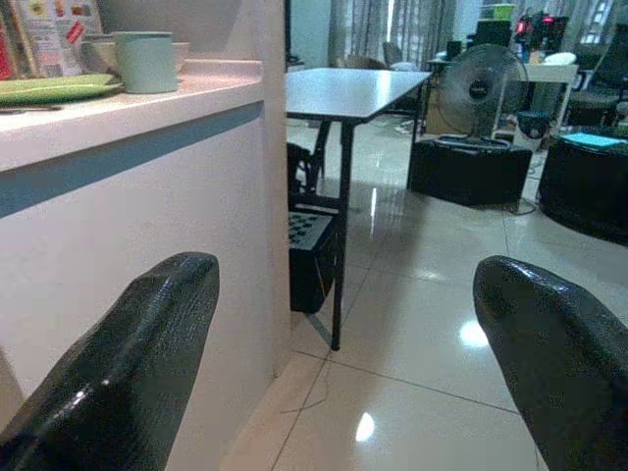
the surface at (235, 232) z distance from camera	769 mm.
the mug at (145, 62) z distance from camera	556 mm.
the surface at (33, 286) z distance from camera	405 mm.
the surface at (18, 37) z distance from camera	673 mm.
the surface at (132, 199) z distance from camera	511 mm.
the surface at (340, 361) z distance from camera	1117 mm.
